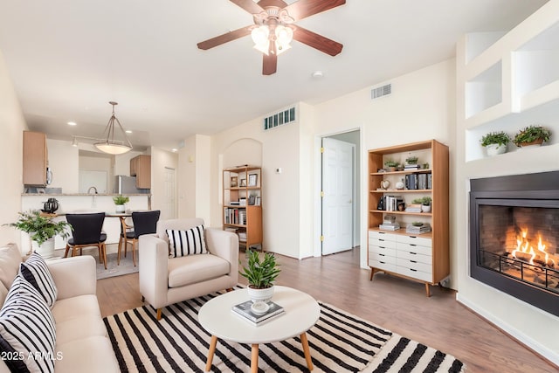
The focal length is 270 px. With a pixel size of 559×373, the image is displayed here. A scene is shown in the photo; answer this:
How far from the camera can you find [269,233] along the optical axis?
519cm

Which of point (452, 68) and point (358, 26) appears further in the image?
point (452, 68)

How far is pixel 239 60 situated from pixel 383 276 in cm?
329

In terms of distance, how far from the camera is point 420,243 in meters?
2.98

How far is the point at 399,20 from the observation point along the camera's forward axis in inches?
97.0

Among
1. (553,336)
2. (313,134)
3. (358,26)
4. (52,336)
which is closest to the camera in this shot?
(52,336)

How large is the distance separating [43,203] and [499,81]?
727 cm

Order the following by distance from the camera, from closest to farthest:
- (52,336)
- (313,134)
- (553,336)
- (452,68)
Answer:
(52,336)
(553,336)
(452,68)
(313,134)

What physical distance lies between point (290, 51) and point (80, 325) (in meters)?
2.98

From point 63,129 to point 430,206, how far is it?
7789 millimetres

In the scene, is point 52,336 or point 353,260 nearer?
point 52,336

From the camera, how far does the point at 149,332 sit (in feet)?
7.14

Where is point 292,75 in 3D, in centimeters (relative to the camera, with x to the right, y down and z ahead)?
(17, -147, 358)

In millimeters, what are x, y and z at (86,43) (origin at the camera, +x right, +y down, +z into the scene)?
(-1964, -1461, 2750)

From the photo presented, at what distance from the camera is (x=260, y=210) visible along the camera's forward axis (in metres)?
5.34

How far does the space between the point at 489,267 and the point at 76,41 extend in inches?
176

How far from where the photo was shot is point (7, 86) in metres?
3.38

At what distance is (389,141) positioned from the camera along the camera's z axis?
3697mm

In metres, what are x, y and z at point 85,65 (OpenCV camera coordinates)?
(-2.31, -1.44, 3.20)

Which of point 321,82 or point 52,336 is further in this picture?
point 321,82

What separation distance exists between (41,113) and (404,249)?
6609 millimetres

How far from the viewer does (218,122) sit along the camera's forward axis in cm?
589

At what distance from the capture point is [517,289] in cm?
206
